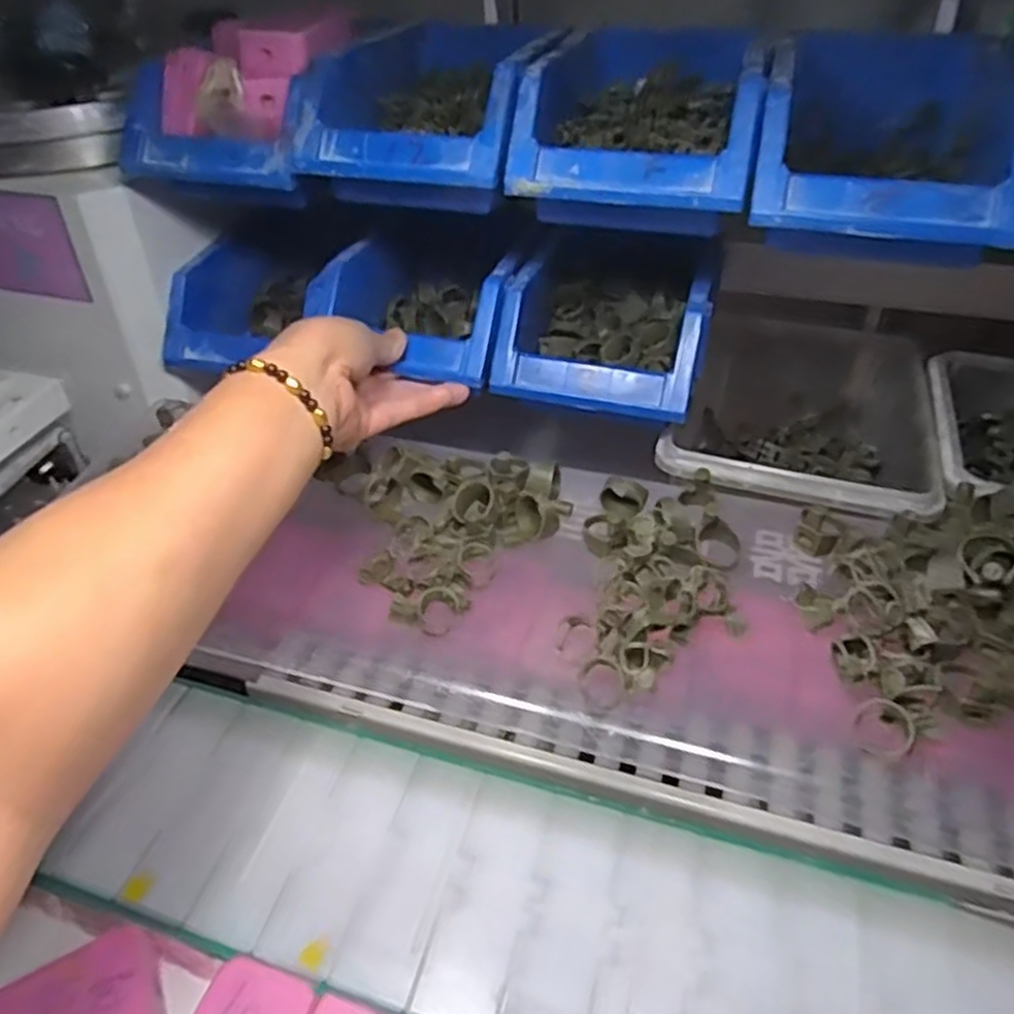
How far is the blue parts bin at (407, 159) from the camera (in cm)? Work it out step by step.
Opposite edges: (292, 159), (555, 35)
Real size: about 18.2 cm
Apparent size = sqrt((555 - 292)^2 + (159 - 35)^2) = 291 px
Focal length: about 780 px
Depth = focal length * real size / apparent size = 780 * 18.2 / 291 = 48.8 cm
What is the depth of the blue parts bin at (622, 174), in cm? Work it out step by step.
Opposite edges: (510, 135), (757, 135)
Real size: about 14.0 cm
Apparent size = 757 - 510 = 247 px
Depth = focal length * real size / apparent size = 780 * 14.0 / 247 = 44.2 cm
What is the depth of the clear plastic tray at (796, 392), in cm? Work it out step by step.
Opposite edges: (656, 443), (944, 493)
Real size: about 20.1 cm
Apparent size = sqrt((944 - 656)^2 + (493 - 443)^2) = 292 px
Depth = focal length * real size / apparent size = 780 * 20.1 / 292 = 53.7 cm
